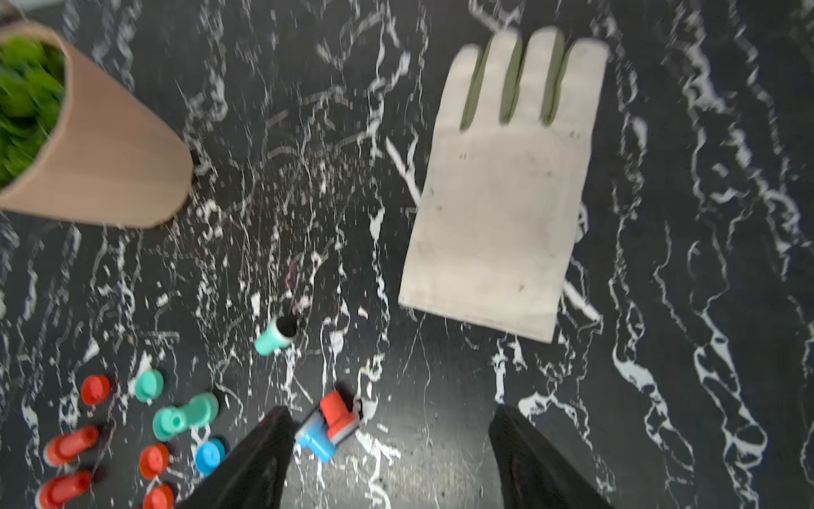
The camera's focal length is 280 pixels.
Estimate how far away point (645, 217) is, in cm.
23.0
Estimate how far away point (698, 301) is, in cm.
21.5
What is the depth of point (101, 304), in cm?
31.3
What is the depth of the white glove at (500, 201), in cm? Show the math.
Physical span: about 25.0 cm
Opposite edges: (474, 323), (537, 31)
Span in pixels = sqrt((537 - 474)^2 + (323 - 31)^2) = 299 px
Depth = focal length * physical span / span in pixels = 280 * 25.0 / 299 = 23.4 cm
